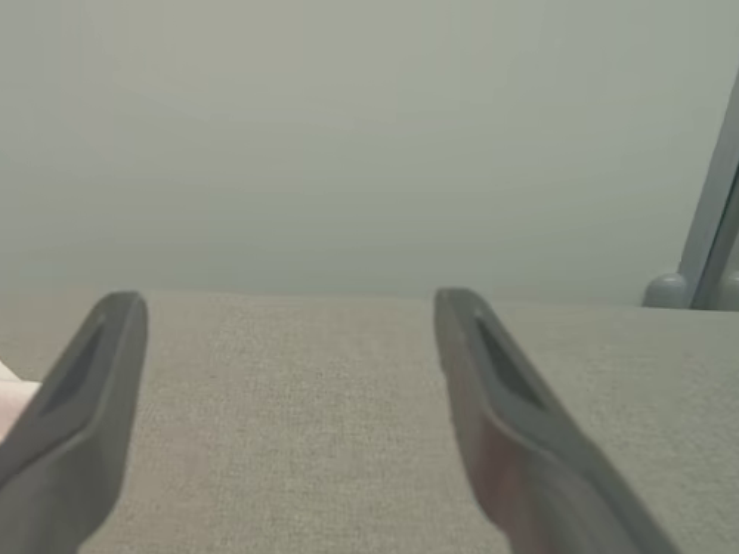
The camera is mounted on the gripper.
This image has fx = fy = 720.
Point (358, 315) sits 44.3 centimeters from the camera.
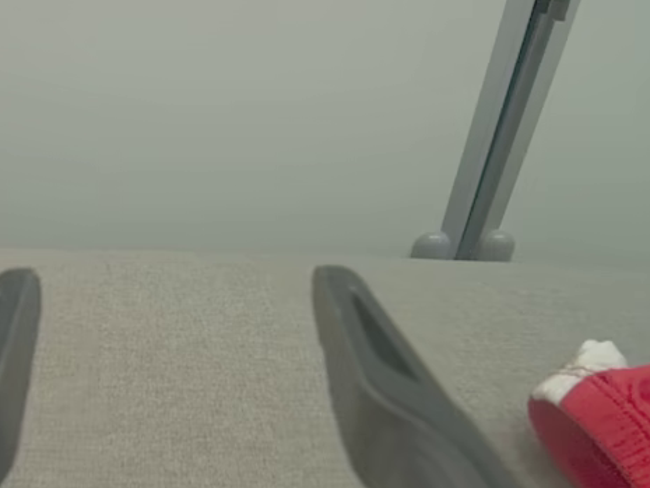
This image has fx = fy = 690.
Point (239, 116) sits 65.9 centimeters from the camera.
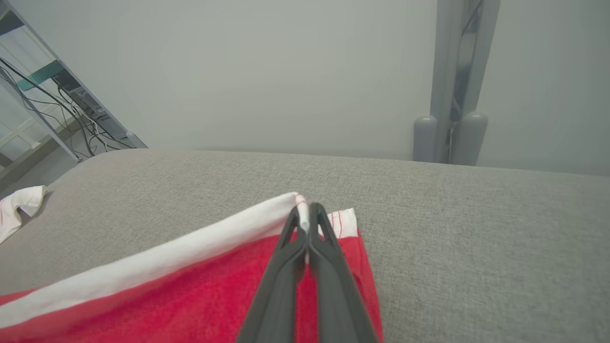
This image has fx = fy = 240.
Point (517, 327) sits 9.7 centimeters from the camera.
